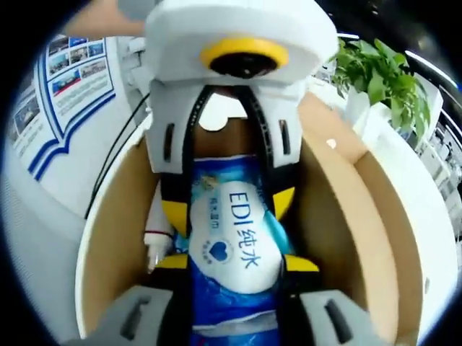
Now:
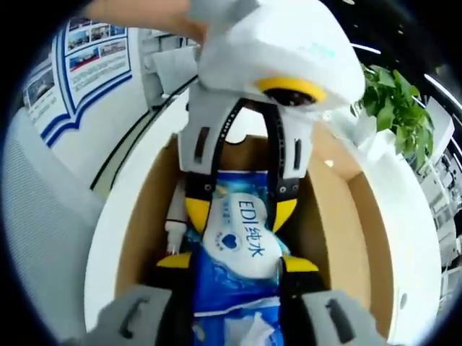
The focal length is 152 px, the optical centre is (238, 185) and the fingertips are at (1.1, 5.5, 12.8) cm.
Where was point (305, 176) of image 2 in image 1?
[300, 160]
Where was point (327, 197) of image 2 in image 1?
[338, 179]
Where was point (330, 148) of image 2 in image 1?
[328, 126]
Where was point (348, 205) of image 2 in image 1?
[361, 189]
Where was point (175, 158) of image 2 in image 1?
[147, 159]
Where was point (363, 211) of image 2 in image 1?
[377, 194]
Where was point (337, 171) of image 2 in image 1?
[341, 153]
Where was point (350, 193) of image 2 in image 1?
[359, 176]
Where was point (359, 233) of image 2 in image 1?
[378, 219]
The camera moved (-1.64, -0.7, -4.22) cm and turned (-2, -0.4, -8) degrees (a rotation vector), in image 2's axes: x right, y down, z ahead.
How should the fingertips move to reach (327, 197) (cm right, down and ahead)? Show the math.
Match in image 1: (338, 179)
Lens distortion: noticeable, but triangulation still works here
Corrected for the turn = (338, 179) rotated by (2, 0.4, 8) degrees = (340, 188)
Disparity in x = 340 - 327 = 13 px
Pixels from centre = 340 - 238 = 102 px
Depth = (focal length * move right - pixels from centre * move ahead) / disparity = (152 * (-1.64) - 102 * (-4.22)) / 13 = (-249.28 - (-430.44)) / 13 = 181.16 / 13 = 13.9 cm
Right of the camera: about 9.3 cm
Down from the camera: about 1.2 cm
Offset = (right, down, depth) - fingertips = (9.3, 1.2, 13.9) - (1.1, 5.5, 12.8) = (8.2, -4.3, 1.1) cm
Between the fingers? no
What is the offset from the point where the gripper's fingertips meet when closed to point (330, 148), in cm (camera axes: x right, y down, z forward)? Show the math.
Match in image 1: (328, 126)
Lens distortion: too large to triangulate
Depth: about 18.0 cm
Right of the camera: about 12.8 cm
Down from the camera: about -5.1 cm
Offset = (right, down, depth) - fingertips = (12.8, -5.1, 18.0) - (1.1, 5.5, 12.8) = (11.7, -10.6, 5.2) cm
Between the fingers? no
